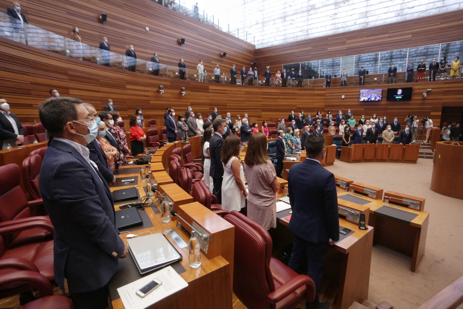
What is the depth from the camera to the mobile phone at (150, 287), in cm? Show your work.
Edges: (137, 295), (160, 280)
Actual size across the view ~ 12.6 cm
Apparent size = sqrt((160 - 137)**2 + (295 - 280)**2) = 27 px
Focal length ~ 230 px
Distance = focal length * actual size / apparent size = 230 * 12.6 / 27 = 107.3 cm
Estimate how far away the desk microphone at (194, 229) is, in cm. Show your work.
Edges: (170, 210), (204, 238)
Actual size across the view ~ 32.7 cm
Apparent size = sqrt((204 - 170)**2 + (238 - 210)**2) = 44 px
Distance = focal length * actual size / apparent size = 230 * 32.7 / 44 = 170.9 cm
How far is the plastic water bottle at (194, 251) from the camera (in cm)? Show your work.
Edges: (193, 230), (195, 268)
Actual size across the view ~ 20.8 cm
Apparent size = sqrt((195 - 193)**2 + (268 - 230)**2) = 38 px
Distance = focal length * actual size / apparent size = 230 * 20.8 / 38 = 125.9 cm
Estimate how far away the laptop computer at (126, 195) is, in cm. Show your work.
Edges: (112, 196), (138, 192)
Actual size across the view ~ 25.7 cm
Apparent size = sqrt((138 - 112)**2 + (196 - 192)**2) = 26 px
Distance = focal length * actual size / apparent size = 230 * 25.7 / 26 = 227.3 cm
